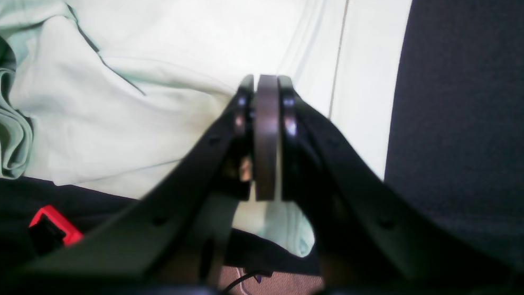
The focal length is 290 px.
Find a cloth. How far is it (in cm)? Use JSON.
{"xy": [218, 8], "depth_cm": 20.1}
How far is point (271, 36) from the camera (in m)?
0.198
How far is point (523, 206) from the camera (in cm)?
18.6
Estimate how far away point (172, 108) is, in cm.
21.0
